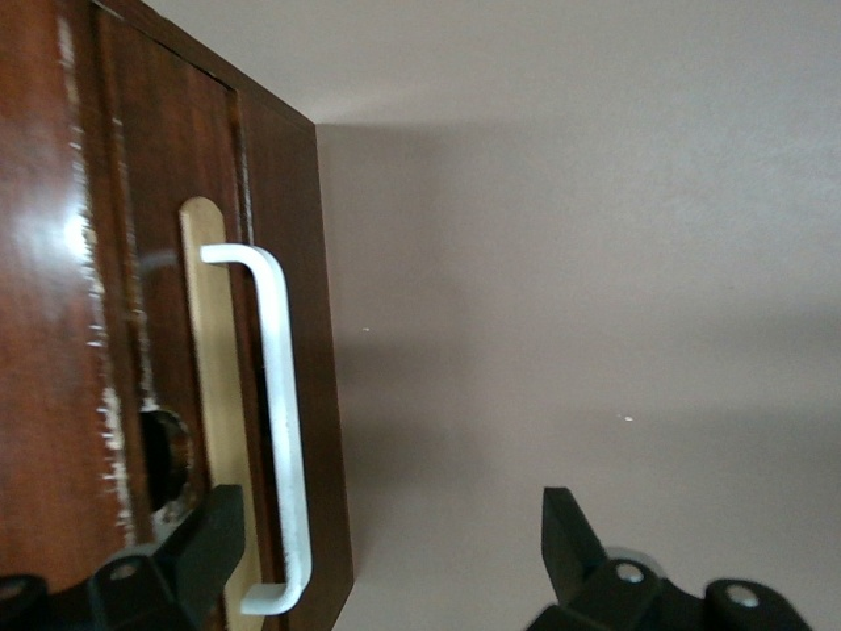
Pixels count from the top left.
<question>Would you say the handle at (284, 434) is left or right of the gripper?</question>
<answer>left</answer>
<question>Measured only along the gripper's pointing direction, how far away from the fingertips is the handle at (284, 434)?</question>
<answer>Approx. 50 millimeters.</answer>
